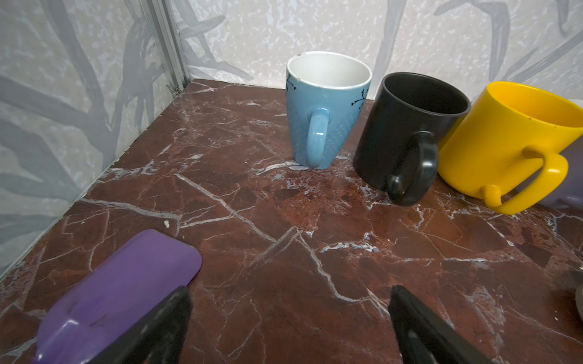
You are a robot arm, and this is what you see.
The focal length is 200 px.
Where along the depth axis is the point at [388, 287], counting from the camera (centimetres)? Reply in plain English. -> The distance between the lens and the point at [388, 287] is 17.3 centimetres.
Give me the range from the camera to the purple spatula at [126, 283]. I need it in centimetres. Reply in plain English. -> The estimated depth of the purple spatula at [126, 283] from the camera is 14.4 centimetres.
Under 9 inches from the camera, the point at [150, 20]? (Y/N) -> N
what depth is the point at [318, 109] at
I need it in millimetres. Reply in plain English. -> In camera coordinates, the point at [318, 109] has a depth of 180 millimetres.
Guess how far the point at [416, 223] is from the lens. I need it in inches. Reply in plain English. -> The range from the camera to the point at [416, 223] is 8.5 inches.
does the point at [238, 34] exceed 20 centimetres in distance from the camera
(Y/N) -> Y
